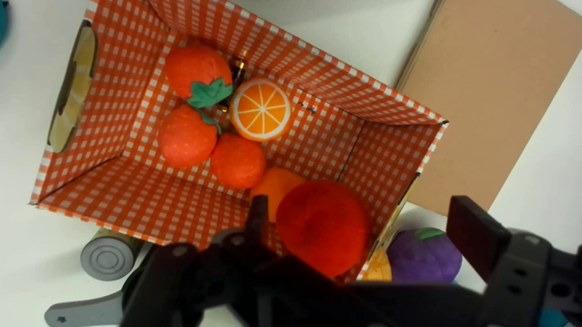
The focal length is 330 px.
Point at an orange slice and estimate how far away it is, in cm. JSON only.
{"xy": [259, 110], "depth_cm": 28.4}
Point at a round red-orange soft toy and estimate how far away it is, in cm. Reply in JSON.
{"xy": [322, 215], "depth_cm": 25.1}
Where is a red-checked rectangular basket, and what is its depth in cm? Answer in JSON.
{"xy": [360, 144], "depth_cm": 34.1}
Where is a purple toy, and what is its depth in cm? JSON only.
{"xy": [425, 258], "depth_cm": 34.8}
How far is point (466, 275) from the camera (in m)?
0.44
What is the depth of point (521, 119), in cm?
37.4
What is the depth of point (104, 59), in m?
0.23
